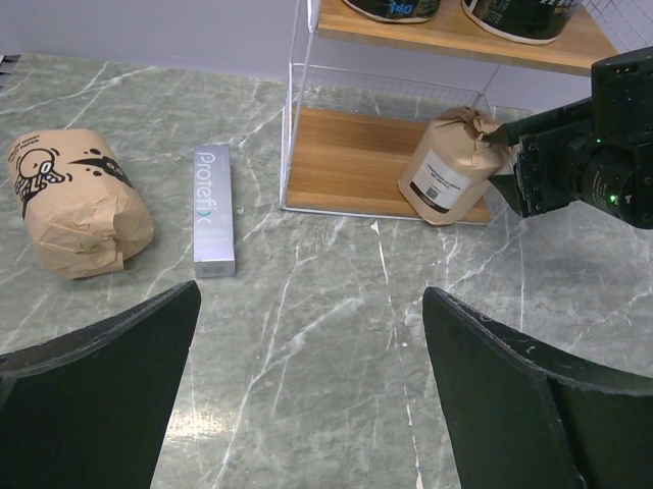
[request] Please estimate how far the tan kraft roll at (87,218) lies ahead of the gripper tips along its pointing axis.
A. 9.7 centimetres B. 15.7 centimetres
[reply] B
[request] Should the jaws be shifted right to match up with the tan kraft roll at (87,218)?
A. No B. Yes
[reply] A
